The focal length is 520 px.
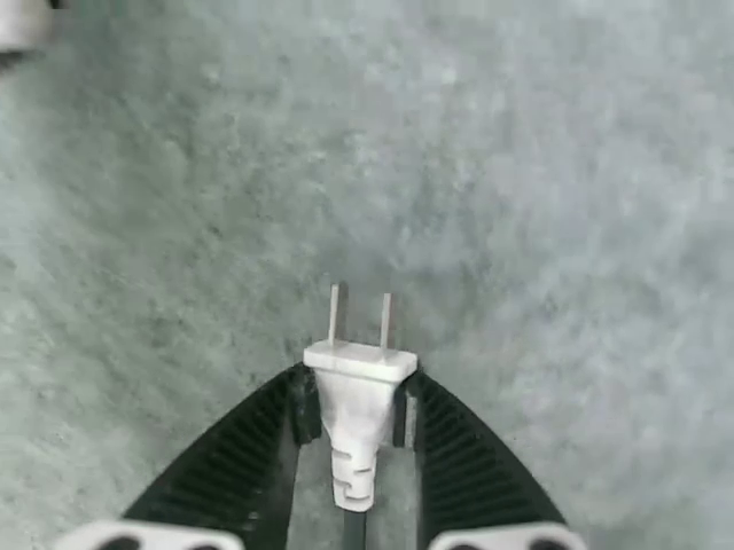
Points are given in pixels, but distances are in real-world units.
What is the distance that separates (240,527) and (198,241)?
76 millimetres

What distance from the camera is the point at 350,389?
4.48 inches

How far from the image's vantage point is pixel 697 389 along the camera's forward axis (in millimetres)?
110

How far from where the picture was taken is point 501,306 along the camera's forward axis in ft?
0.383

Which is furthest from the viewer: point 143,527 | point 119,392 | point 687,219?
point 119,392

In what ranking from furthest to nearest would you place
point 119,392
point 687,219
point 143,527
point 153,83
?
point 119,392
point 153,83
point 687,219
point 143,527

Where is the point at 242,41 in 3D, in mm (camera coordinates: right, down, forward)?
(-30, -53, 118)

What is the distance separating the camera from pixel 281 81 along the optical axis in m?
0.118

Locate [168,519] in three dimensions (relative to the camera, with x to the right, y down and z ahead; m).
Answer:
(-0.031, 0.036, 0.077)

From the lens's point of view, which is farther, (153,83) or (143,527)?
(153,83)

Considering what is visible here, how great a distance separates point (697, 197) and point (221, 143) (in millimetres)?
105

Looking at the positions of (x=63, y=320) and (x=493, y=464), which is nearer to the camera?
(x=493, y=464)

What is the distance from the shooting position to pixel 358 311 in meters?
0.125

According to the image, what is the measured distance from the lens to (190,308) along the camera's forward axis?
137mm

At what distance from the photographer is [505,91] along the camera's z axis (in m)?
0.108

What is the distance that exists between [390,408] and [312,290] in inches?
1.36

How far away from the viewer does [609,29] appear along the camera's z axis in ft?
0.332

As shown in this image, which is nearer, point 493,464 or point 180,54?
point 493,464

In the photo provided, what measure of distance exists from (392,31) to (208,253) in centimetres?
6.9

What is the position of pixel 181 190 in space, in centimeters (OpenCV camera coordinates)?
(-4.9, -2.1, 13.0)

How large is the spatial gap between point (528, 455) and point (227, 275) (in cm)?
8.5

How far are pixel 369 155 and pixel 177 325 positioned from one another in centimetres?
7.0

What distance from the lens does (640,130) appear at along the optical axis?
0.103 metres
